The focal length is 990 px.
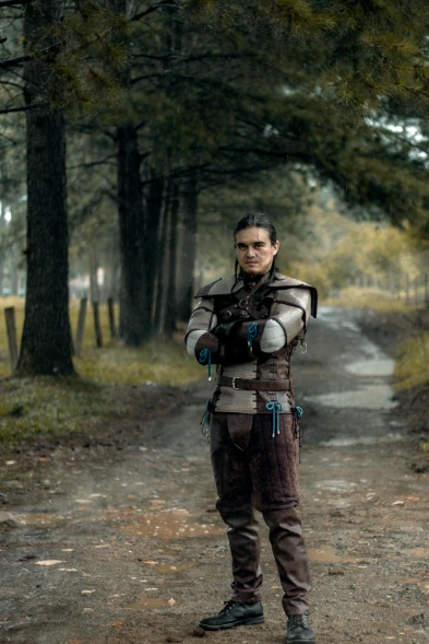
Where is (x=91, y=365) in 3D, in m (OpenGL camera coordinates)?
(-2.25, -0.80, -18.10)

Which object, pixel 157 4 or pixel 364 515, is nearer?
pixel 364 515

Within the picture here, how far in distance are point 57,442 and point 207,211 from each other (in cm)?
2163

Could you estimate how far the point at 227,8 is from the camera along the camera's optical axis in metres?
11.1

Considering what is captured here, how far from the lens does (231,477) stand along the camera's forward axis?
522cm

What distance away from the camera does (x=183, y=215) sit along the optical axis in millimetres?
31420

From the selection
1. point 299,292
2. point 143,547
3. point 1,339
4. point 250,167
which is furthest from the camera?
point 1,339

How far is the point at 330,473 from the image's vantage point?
10.1m

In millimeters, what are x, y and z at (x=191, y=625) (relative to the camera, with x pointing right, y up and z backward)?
(-124, -1639, -5320)

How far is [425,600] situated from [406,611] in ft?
0.85

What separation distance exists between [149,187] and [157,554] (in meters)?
18.8

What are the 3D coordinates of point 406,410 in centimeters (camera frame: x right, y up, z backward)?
(281, -129, -1440)

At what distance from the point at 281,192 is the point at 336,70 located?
23.5m

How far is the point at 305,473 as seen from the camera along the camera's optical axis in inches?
401

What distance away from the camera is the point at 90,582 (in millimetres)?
6260

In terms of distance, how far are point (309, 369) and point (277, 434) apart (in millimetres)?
16572

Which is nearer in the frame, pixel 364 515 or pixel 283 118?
pixel 364 515

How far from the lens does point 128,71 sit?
16.4 m

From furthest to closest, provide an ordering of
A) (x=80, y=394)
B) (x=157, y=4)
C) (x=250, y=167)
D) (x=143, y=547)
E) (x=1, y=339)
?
(x=1, y=339) → (x=250, y=167) → (x=80, y=394) → (x=157, y=4) → (x=143, y=547)

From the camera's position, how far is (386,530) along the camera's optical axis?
298 inches

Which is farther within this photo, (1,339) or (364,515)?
(1,339)

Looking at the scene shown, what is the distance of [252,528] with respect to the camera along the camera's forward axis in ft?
17.3

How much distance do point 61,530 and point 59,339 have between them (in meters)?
7.51
